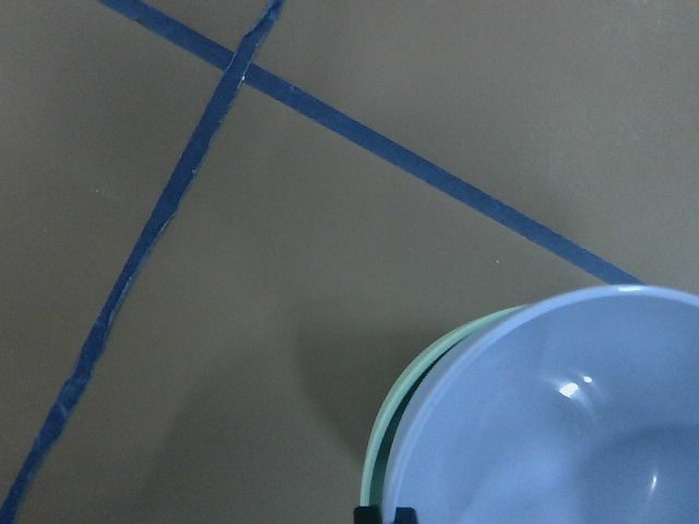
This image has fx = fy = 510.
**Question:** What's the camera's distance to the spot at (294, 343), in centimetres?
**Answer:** around 24.8 centimetres

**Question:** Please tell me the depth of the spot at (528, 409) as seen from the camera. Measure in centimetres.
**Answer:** around 21.3 centimetres

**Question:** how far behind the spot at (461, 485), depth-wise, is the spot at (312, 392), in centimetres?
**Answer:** around 4.2 centimetres

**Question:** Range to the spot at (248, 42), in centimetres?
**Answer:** around 23.5 centimetres

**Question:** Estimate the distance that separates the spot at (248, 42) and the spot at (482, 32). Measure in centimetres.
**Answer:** around 11.3 centimetres

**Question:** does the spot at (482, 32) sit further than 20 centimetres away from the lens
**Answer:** yes

